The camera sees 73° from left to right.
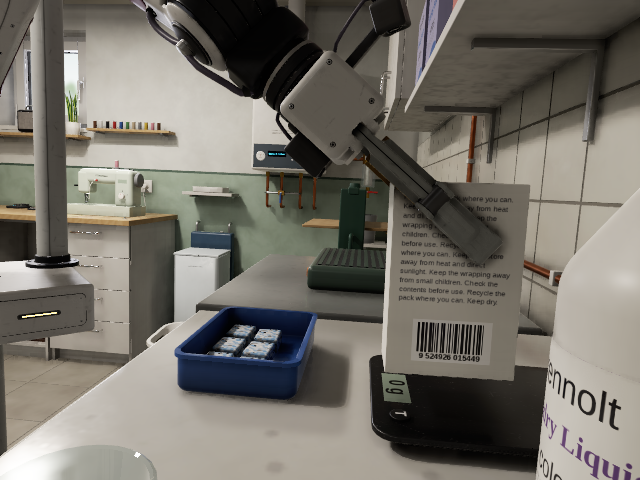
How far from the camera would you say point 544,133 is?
798 mm

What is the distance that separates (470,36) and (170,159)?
8.472 feet

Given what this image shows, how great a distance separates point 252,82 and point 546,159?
0.635m

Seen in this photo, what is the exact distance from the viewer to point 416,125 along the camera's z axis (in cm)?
195.9

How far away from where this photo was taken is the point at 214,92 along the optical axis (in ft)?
9.220

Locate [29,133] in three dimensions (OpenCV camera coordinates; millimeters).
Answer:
(-1887, -692, 2816)

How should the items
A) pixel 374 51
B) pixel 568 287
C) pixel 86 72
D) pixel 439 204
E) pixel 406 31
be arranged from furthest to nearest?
pixel 86 72 → pixel 374 51 → pixel 406 31 → pixel 439 204 → pixel 568 287

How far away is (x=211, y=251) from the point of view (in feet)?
8.901

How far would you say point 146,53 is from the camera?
282.6cm

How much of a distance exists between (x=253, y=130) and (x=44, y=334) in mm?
2001

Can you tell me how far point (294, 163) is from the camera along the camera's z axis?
8.218 feet

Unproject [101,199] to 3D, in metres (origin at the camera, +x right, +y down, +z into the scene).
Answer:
(-1.495, -0.277, 2.966)

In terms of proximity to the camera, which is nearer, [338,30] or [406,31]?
[406,31]

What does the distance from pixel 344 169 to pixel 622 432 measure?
268.5 centimetres

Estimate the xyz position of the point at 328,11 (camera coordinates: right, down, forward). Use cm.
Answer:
(5.3, -141.5, 268.6)

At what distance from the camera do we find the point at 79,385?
87.35 inches

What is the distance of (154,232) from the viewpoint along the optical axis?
2649mm

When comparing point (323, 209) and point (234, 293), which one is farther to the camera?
point (323, 209)

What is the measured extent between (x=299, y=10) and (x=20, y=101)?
6.860 feet

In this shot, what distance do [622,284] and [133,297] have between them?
2.588m

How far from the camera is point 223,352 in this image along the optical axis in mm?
484

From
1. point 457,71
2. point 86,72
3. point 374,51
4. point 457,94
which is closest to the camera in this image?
point 457,71

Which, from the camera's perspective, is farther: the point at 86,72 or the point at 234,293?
the point at 86,72
